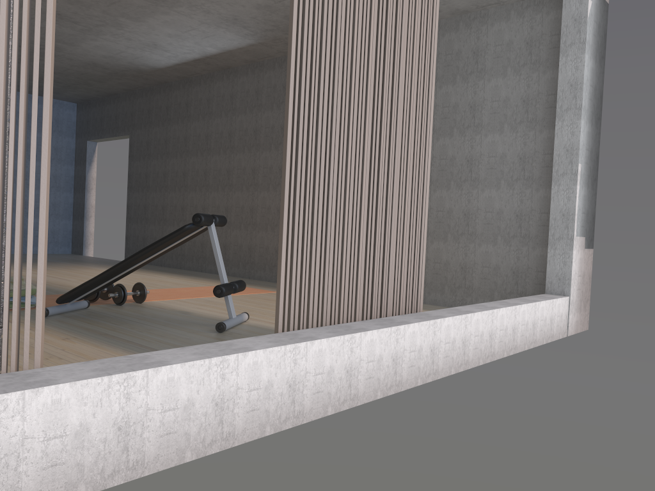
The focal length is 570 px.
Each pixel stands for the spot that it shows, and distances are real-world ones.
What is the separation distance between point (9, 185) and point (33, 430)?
64 cm

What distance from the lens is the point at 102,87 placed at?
906 centimetres

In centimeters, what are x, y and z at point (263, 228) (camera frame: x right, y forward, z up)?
(-80, 709, 21)

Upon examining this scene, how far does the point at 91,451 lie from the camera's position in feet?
4.93

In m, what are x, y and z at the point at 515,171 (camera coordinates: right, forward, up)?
(1.65, 4.98, 0.65)

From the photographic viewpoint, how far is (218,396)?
1.82 m

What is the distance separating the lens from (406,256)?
9.79 ft

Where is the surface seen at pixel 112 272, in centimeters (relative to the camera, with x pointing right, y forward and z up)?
(-143, 378, -18)

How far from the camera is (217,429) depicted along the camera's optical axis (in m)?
1.82

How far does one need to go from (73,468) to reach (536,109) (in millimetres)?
4542

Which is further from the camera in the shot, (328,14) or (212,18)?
(212,18)

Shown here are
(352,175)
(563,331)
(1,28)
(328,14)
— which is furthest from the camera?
(563,331)

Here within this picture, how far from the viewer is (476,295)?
521 cm

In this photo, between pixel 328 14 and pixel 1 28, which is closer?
pixel 1 28

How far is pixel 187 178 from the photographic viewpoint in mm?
8159

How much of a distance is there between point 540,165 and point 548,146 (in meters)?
0.17

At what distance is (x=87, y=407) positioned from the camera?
58.5 inches

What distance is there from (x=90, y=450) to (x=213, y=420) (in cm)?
40

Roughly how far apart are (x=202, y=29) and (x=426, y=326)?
184 inches

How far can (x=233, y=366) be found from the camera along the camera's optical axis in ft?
6.10

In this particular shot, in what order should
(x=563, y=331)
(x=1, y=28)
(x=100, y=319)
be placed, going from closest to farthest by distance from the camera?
(x=1, y=28) < (x=100, y=319) < (x=563, y=331)

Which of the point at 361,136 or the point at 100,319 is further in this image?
the point at 100,319

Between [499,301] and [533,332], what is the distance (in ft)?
1.09
